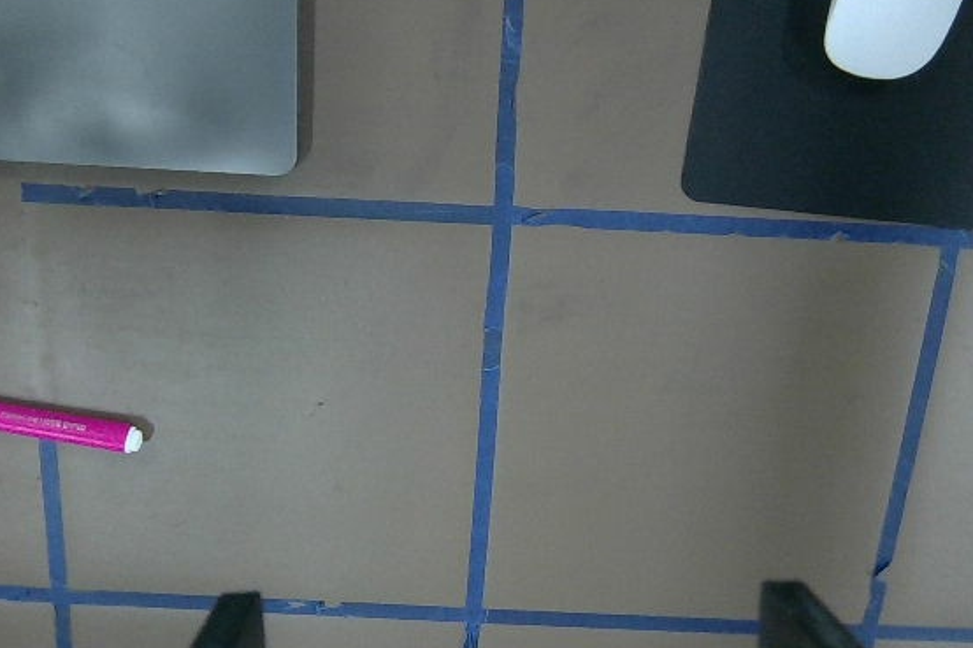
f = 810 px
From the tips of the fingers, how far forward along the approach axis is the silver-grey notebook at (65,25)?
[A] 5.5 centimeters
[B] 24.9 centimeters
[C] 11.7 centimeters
B
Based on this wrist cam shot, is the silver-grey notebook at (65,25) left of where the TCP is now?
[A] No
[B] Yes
B
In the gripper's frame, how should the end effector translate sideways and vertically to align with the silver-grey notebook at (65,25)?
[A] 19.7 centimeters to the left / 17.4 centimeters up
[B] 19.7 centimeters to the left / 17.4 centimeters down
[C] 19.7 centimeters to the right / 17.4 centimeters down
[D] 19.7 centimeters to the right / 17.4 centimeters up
A
